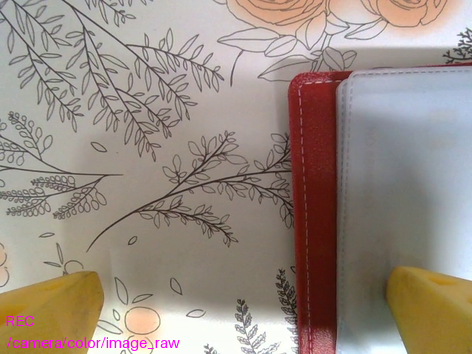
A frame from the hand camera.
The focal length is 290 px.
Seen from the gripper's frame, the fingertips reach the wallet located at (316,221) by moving 0.02 metres right, 0.02 metres up and 0.01 metres forward.
